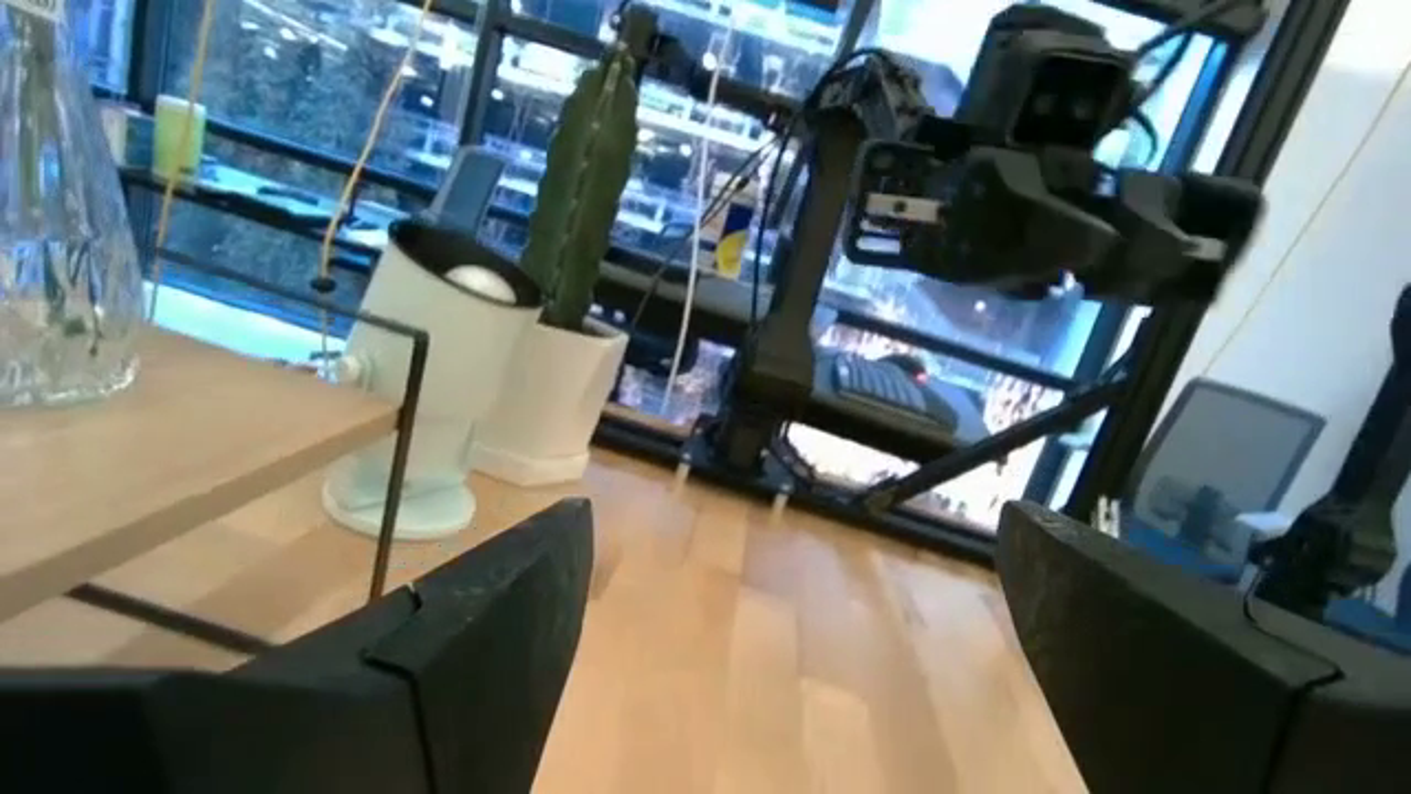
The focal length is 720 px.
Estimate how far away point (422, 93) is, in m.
3.241
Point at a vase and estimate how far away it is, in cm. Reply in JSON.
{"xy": [71, 272], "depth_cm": 21.7}
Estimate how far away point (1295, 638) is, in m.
0.063
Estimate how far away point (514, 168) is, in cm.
323.1
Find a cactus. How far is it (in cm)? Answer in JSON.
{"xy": [596, 135], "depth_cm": 58.6}
